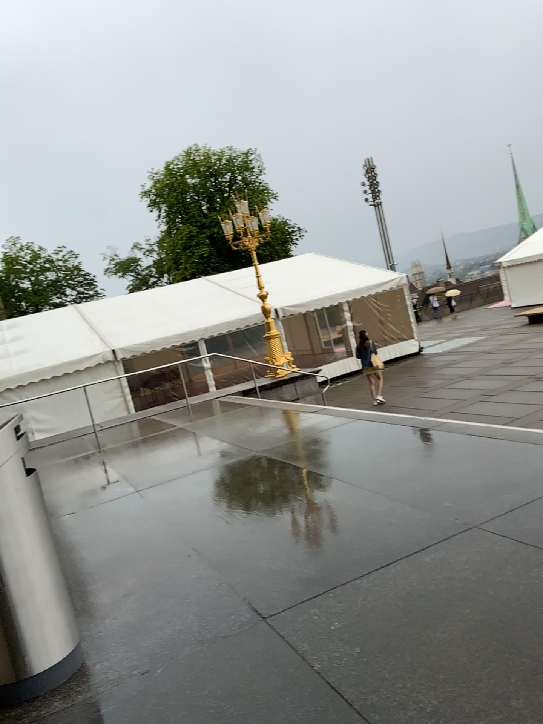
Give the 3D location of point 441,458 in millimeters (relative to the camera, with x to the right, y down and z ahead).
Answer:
(1387, 808, 4977)

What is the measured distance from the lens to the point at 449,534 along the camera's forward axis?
11.5 ft

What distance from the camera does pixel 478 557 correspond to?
10.3 feet

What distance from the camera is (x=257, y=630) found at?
2.92 metres

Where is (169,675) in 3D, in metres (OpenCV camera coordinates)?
(-0.46, 1.42, 2.71)

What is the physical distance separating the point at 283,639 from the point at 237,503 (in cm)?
204

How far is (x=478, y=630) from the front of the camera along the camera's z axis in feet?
8.23

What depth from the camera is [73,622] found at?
3.29 metres

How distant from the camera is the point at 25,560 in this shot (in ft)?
9.05

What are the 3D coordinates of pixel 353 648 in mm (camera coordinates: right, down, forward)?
(347, 1235, 2596)

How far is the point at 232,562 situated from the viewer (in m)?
3.76

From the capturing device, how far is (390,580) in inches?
123

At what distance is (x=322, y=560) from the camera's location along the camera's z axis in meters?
3.54

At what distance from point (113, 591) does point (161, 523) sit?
1042mm
